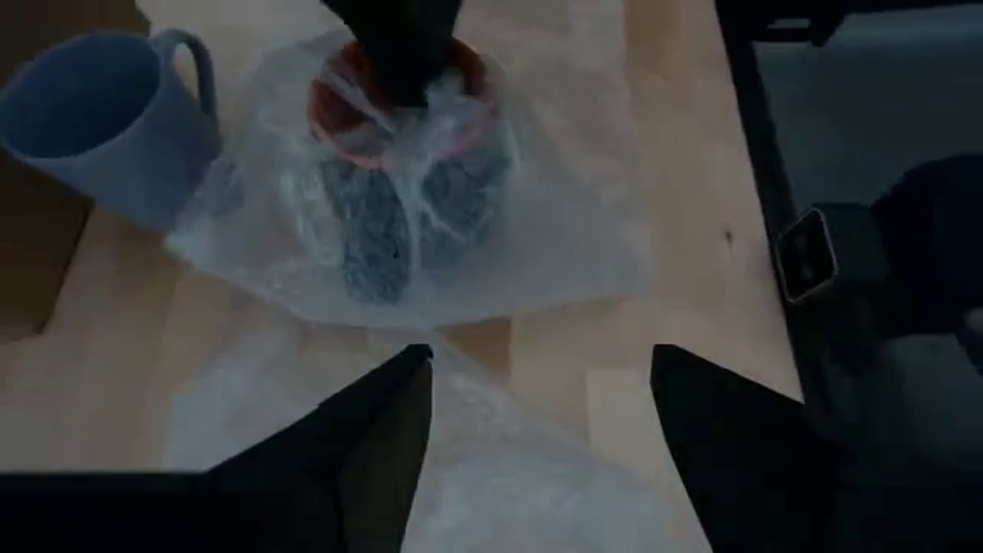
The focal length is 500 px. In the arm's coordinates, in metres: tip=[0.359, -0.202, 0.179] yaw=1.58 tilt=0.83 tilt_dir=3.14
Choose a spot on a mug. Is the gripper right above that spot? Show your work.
Mug: pixel (403, 146)
Spot straight below the gripper: (514, 470)
Gap right in the image ≈ -0.048 m
Gap up in the image ≈ 0.115 m
Image right, in the arm's axes = (cos(yaw), sin(yaw)) = (cos(1.58), sin(1.58)) = (-0.009, 1.000)
Image up, in the arm's axes = (-sin(yaw), cos(yaw)) = (-1.000, -0.009)
Move = gap right × image right + gap up × image up = -0.048 × (-0.009, 1.000) + 0.115 × (-1.000, -0.009) = (-0.115, -0.049) m
New position = tip + move = (0.359, -0.202) + (-0.115, -0.049) = (0.244, -0.251) m
Distance to move = √((-0.115)² + (-0.049)²) = 0.125 m
Lined up (within 0.02 m)? 0.125 ≥ 0.02, so no
